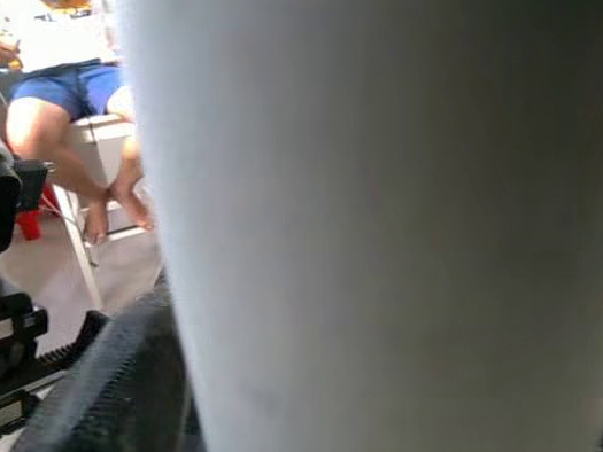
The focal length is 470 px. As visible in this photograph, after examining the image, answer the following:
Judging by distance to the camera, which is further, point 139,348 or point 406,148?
point 139,348

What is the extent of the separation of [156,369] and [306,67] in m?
0.05

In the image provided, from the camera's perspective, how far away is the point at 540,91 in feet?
0.14

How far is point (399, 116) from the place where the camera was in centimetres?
4.3

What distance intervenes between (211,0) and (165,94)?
0.036 feet

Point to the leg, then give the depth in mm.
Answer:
[376,234], 47 mm

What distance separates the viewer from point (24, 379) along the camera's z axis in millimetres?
174

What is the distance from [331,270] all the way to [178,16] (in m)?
0.03

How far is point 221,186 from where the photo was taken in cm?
4.9

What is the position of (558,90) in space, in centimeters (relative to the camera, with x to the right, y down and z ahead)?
(2.3, -1.2, 4.3)

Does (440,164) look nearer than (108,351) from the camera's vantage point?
Yes

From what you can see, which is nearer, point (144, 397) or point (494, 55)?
point (494, 55)

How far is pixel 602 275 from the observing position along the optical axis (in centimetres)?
5.1

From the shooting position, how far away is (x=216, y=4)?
0.139 ft

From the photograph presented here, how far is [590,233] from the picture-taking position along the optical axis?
1.92 inches

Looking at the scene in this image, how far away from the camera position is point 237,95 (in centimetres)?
4.5

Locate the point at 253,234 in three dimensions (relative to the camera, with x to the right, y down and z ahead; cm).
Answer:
(-0.5, 0.1, 5.0)
